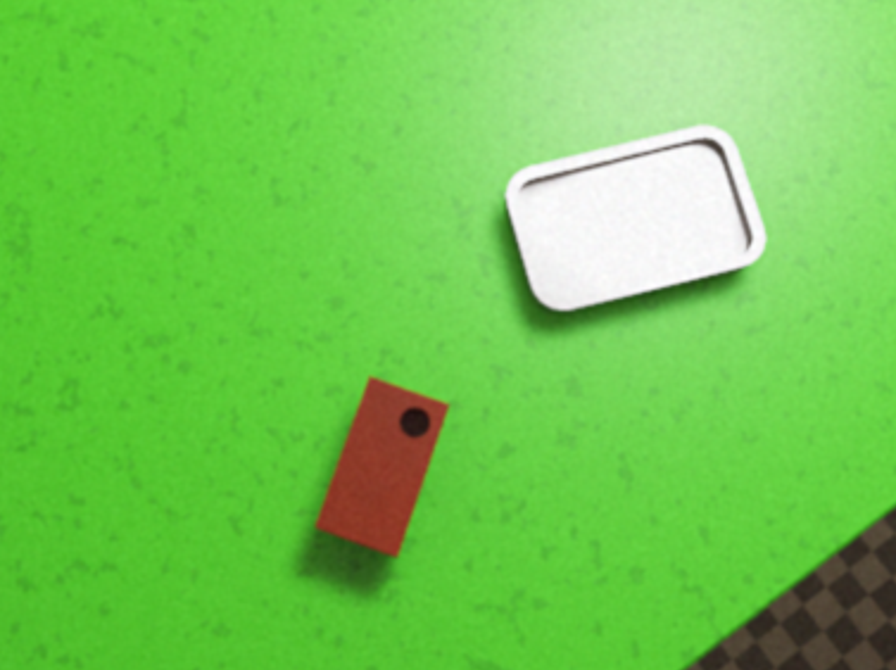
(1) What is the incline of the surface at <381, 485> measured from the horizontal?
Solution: Approximately 0 deg.
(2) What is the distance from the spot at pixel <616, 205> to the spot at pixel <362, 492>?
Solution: Approximately 18.9 centimeters.
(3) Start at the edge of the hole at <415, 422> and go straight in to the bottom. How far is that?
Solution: Approximately 1.9 centimeters.
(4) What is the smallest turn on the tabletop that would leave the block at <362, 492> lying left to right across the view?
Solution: Approximately 71 deg.
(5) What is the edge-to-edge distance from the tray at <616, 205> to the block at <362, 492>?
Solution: Approximately 6.7 centimeters.
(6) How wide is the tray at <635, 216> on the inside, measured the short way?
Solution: Approximately 6.2 centimeters.
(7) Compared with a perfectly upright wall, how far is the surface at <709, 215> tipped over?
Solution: Approximately 90 deg.
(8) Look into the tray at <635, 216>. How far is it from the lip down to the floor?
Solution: Approximately 1.4 centimeters.
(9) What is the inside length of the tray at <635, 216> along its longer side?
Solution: Approximately 10.6 centimeters.
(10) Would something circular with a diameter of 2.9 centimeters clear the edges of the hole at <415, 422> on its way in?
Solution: No.
